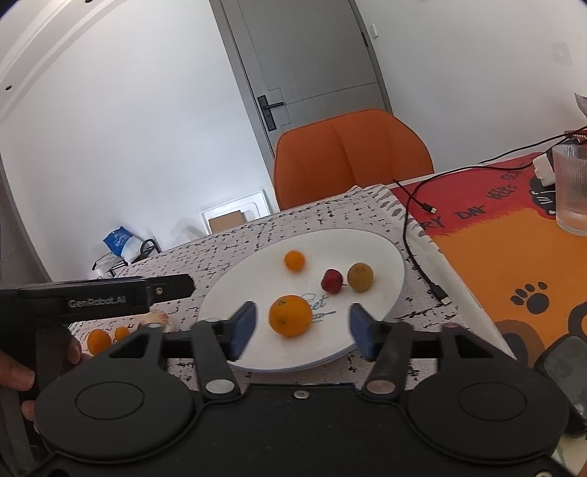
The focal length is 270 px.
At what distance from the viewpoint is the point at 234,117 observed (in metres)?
1.593

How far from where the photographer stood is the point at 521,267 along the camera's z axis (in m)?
0.220

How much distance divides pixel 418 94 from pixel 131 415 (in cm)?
149.5

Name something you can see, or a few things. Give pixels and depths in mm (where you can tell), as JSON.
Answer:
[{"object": "black cable", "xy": [405, 235]}, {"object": "white plate", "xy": [382, 253], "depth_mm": 269}, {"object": "brown-green fruit", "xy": [360, 276], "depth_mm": 256}, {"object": "pale fruit", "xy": [156, 317]}, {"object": "red fruit", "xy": [332, 281], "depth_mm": 271}]

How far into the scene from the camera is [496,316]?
7.37 inches

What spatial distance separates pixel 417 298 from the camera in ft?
0.784

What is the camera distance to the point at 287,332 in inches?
8.98

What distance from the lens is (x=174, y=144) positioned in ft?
5.403

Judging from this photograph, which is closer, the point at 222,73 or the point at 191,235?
the point at 222,73

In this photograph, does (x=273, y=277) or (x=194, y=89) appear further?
(x=194, y=89)

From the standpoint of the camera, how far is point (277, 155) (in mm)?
771

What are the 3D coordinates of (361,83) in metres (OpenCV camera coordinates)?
(0.384, -1.021, 1.513)

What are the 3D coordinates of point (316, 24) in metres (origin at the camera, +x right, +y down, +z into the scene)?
(0.097, -1.393, 1.337)

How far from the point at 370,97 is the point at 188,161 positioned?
1283 mm

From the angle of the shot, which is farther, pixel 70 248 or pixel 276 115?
pixel 70 248

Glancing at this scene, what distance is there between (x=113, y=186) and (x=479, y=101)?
7.597 ft

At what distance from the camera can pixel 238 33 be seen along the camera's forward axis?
134.3 cm

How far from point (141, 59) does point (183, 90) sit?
464mm
